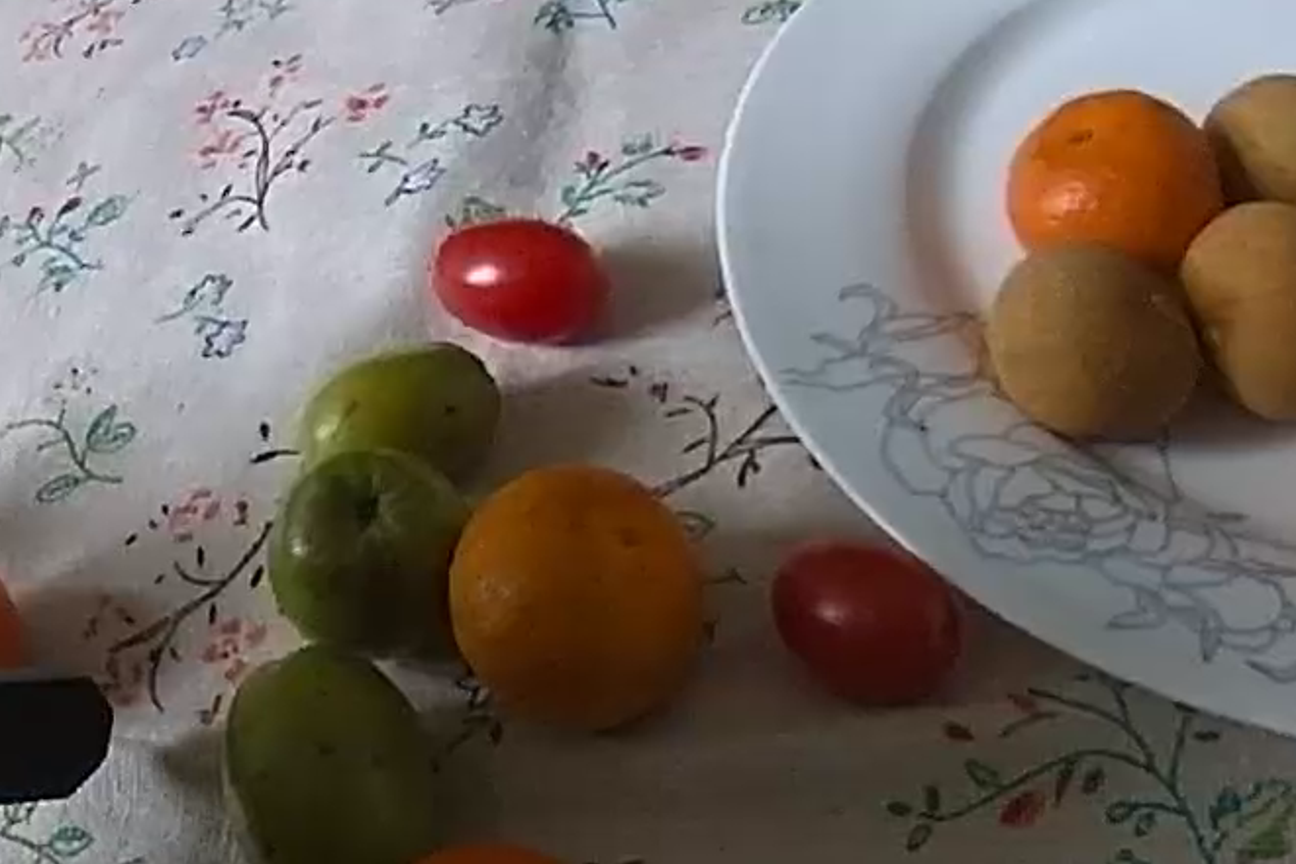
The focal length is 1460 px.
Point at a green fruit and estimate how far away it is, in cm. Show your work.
Location: (330, 761)
Endpoints: (232, 821), (431, 748)
Size in the image = √((431 - 232)² + (821 - 748)²) = 212 px
Real size ≈ 2.7 cm
Distance = focal length · real size / size in the image = 1460 · 2.7 / 212 = 18.6 cm
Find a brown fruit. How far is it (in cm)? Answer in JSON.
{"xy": [1093, 345], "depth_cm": 18.0}
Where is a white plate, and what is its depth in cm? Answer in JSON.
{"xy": [1234, 567], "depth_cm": 17.2}
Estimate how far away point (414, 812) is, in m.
0.183
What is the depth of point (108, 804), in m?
0.216
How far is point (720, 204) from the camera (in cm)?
22.7
